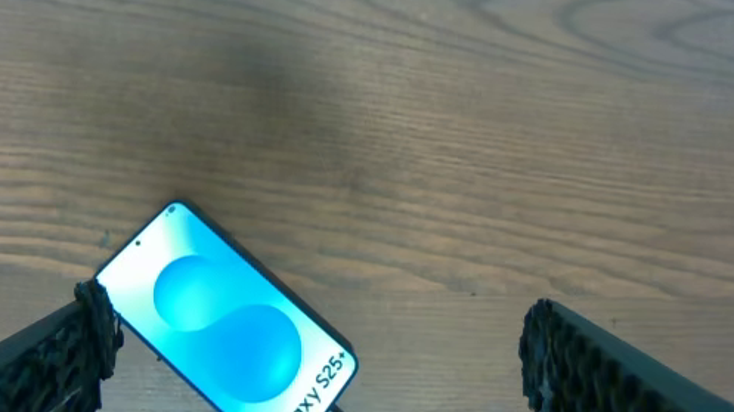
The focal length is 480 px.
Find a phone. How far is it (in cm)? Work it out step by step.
Position in the image: (262, 356)
Opposite edges: (182, 375), (274, 275)
Size in pixels = sqrt((274 - 182)^2 + (375 - 275)^2) = 136 px
Physical size ≈ 7.7 cm
Depth = focal length * physical size / size in pixels = 480 * 7.7 / 136 = 27.2 cm
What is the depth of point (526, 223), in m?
0.358
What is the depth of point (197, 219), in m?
0.305
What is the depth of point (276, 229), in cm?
32.2
